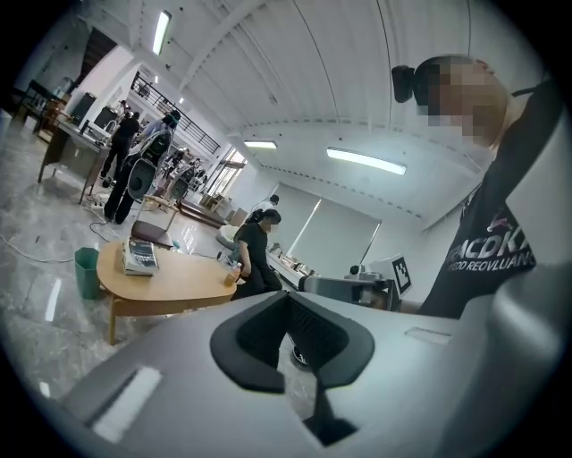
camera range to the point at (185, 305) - 2 feet
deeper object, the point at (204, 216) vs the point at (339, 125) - the point at (204, 216)
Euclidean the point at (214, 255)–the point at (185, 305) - 7 feet
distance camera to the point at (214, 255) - 8 feet
